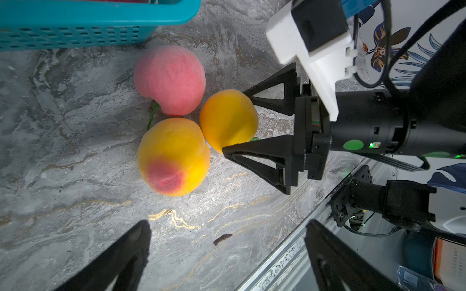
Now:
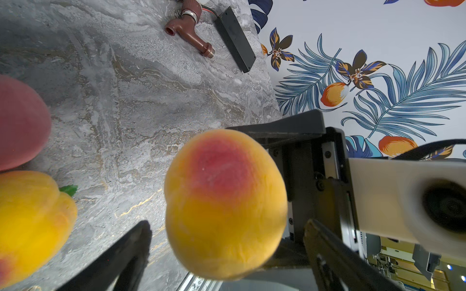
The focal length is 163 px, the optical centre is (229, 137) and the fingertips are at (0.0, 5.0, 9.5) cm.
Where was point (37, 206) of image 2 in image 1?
[199, 143]
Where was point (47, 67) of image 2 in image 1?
[198, 50]
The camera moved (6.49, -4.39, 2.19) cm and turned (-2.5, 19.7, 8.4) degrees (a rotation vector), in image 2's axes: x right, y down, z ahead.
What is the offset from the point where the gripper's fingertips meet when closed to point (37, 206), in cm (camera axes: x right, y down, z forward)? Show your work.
Match in image 1: (199, 143)
Lens distortion: small
Corrected for the turn = (199, 143) rotated by (2.5, -19.7, -8.4) degrees = (136, 146)
Parallax in x = 136 − 37 = 99 px
Pixels from centre = 136 − 229 = -93 px
Depth = (focal length × move right − pixels from centre × move ahead) / parallax = (163 × 6.49 − (-93) × 2.19) / 99 = (1057.87 − (-203.67)) / 99 = 1261.54 / 99 = 12.7 cm
Right of the camera ≈ -15.0 cm
Down from the camera ≈ 5.0 cm
Offset = (right, down, depth) − fingertips = (-15.0, 5.0, 12.7) − (0.0, 5.0, 9.5) = (-15.0, 0.0, 3.2) cm
Between the fingers? no
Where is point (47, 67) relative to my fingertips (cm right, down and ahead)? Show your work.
Match in image 1: (198, 50)
Lens distortion: small
Corrected for the turn = (198, 50) rotated by (2.5, -19.7, -8.4) degrees = (115, 37)
Parallax in x = 115 − 47 = 68 px
Pixels from centre = 115 − 229 = -114 px
Depth = (focal length × move right − pixels from centre × move ahead) / parallax = (163 × 6.49 − (-114) × 2.19) / 68 = (1057.87 − (-249.66)) / 68 = 1307.53 / 68 = 19.2 cm
Right of the camera ≈ -21.5 cm
Down from the camera ≈ -7.8 cm
Offset = (right, down, depth) − fingertips = (-21.5, -7.8, 19.2) − (0.0, 5.0, 9.5) = (-21.5, -12.8, 9.7) cm
Between the fingers? no
